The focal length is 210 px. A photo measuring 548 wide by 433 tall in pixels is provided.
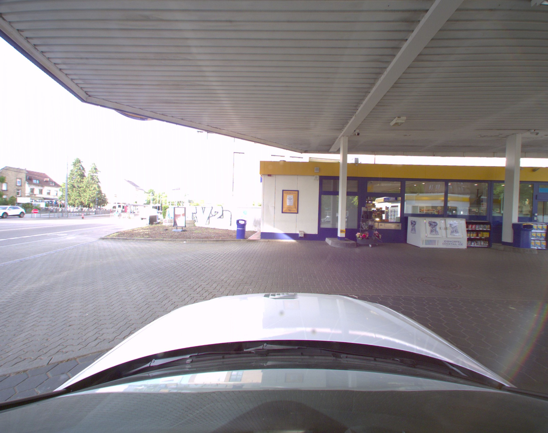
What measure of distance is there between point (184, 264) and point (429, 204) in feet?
50.3

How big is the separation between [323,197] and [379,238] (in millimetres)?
2870

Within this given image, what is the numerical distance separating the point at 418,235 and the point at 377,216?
3.47 meters

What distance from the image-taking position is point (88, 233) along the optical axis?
1439 cm

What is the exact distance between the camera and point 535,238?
8.79 m

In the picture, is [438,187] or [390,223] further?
[438,187]

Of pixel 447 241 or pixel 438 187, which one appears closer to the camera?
pixel 447 241

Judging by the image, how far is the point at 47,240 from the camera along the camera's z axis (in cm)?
1103

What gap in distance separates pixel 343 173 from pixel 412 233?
3.97m

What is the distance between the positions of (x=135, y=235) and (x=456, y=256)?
14629mm

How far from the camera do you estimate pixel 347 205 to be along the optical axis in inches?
368

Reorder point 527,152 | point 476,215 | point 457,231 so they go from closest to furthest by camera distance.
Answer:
point 457,231, point 476,215, point 527,152

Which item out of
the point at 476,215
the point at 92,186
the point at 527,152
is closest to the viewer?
the point at 476,215

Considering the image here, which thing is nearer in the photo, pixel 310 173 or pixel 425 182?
pixel 310 173

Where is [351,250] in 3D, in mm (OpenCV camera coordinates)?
(2674, 1241, 7411)

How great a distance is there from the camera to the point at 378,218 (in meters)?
11.4

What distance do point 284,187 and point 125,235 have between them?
9242mm

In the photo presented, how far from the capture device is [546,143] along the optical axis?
9.16m

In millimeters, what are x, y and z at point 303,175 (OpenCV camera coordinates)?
(1160, -1768, 9327)

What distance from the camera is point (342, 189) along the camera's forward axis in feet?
27.4

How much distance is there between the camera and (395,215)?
9141 millimetres

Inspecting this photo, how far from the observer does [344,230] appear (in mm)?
9304

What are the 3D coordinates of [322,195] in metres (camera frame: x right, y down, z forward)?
(2.03, -0.89, 9.40)
